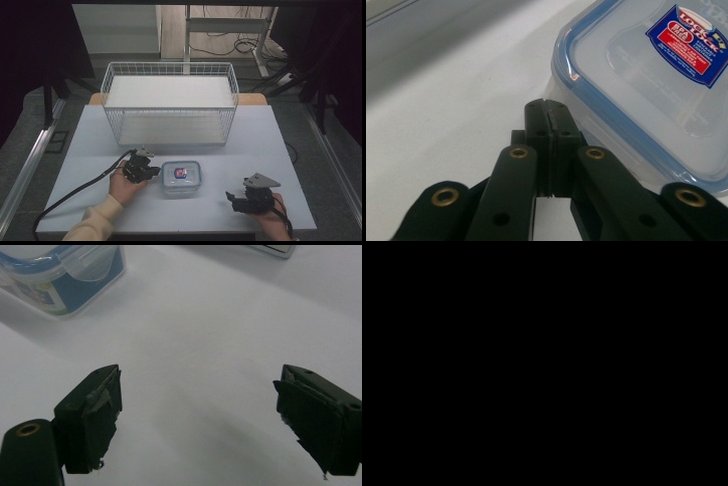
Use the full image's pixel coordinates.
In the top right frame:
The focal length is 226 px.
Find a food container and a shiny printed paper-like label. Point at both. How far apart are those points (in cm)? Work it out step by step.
Food container: at (667, 88), depth ≈ 9.2 cm
Shiny printed paper-like label: at (691, 44), depth ≈ 10.2 cm
Difference across the image ≈ 2.8 cm
Depth difference = 10.2 - 9.2 = 1.0 cm
Straight-line distance = sqrt(difference across the image^2 + depth difference^2) = sqrt(2.8^2 + 1.0^2) = 3.0 cm
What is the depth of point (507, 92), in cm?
13.6
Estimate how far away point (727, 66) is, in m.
0.101
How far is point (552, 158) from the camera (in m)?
0.086
